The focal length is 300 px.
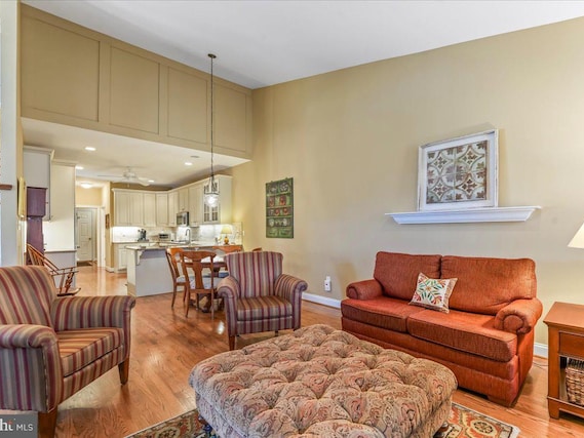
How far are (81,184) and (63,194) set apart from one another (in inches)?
135

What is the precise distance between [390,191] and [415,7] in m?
1.92

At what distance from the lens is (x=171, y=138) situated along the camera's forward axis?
4900mm

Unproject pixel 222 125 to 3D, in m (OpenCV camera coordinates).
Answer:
(-1.28, -1.72, 5.51)

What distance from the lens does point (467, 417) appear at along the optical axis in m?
1.90

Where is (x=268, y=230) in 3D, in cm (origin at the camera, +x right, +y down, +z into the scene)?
(-45, 21, 566)

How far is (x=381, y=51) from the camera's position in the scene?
12.0ft

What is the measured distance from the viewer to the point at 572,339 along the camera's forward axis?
6.10 feet

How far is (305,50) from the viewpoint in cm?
393

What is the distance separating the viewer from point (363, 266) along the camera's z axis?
4.09 m

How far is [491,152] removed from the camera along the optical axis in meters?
2.95

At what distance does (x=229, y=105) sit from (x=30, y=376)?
4952 millimetres

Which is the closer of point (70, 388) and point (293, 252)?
point (70, 388)

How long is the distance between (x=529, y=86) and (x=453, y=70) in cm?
76

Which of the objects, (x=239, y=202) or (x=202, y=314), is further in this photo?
(x=239, y=202)

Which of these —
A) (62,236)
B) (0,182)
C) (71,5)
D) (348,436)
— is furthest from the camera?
(62,236)

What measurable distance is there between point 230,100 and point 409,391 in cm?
546

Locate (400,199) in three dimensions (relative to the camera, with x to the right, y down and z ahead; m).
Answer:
(1.35, -0.24, 3.69)

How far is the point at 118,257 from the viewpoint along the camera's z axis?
330 inches

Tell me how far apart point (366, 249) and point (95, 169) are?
6.51 metres

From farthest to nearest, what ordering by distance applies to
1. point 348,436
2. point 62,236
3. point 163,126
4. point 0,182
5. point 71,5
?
point 62,236, point 163,126, point 71,5, point 0,182, point 348,436

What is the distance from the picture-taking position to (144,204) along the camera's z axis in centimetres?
916
